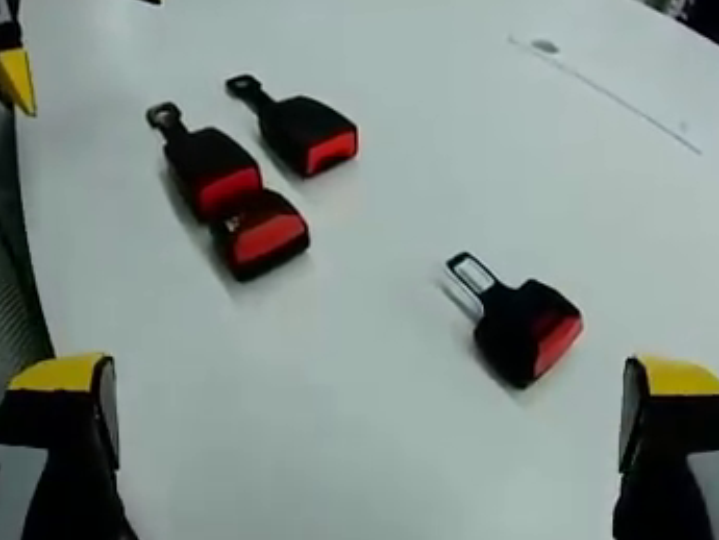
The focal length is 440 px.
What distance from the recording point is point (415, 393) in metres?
0.23

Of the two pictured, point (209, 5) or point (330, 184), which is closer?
point (330, 184)

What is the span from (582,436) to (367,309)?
151mm

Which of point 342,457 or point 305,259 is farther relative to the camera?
point 305,259

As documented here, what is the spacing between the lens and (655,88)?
0.53 meters

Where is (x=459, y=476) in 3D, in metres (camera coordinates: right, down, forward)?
(0.050, 0.108, 0.206)

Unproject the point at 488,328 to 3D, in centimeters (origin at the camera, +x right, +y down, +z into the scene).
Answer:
(7.4, 3.6, 24.7)

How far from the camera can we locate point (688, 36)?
2.705ft

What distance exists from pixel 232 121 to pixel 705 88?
0.81 m

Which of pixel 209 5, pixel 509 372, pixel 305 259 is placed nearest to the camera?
pixel 509 372

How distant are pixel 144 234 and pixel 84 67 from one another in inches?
11.69

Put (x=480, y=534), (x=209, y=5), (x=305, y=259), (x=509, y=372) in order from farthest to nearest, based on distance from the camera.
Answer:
(x=209, y=5) > (x=305, y=259) > (x=509, y=372) > (x=480, y=534)

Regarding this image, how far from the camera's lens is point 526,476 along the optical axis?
8.12 inches

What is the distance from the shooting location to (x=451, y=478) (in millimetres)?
206

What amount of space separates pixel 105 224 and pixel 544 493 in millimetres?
328

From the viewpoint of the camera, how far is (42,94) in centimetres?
36.5

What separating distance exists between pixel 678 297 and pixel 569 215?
117 mm

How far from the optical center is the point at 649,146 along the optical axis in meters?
0.42

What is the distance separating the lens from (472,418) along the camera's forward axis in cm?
22.7

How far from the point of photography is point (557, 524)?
7.39 inches

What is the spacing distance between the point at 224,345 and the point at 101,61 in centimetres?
40.5

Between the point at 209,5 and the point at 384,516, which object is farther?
the point at 209,5

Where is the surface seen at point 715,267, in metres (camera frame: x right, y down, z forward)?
(0.322, 0.018, 0.307)
